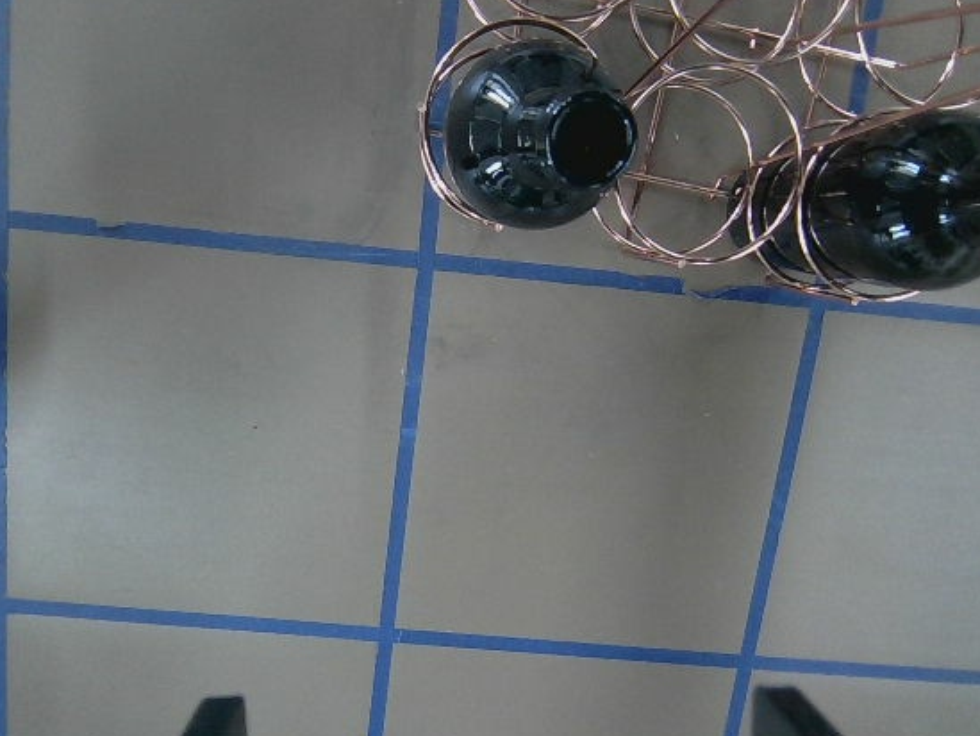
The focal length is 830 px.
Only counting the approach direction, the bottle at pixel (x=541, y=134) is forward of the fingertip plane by 8.8 centimetres.
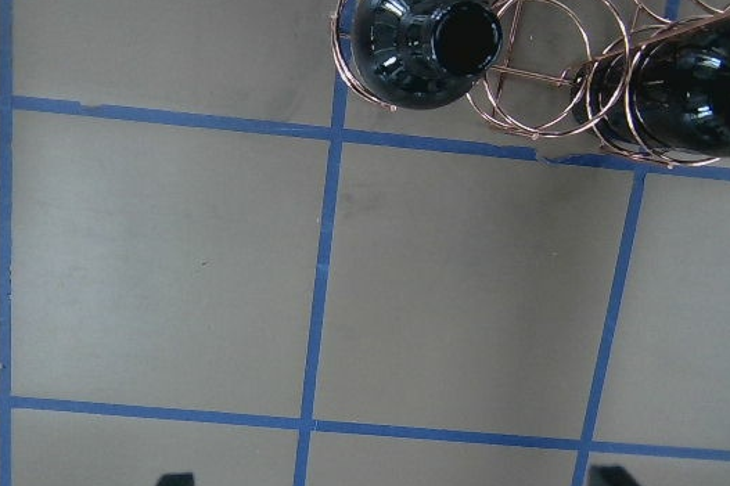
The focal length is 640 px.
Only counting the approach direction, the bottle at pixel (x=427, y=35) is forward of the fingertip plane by 8.8 centimetres.
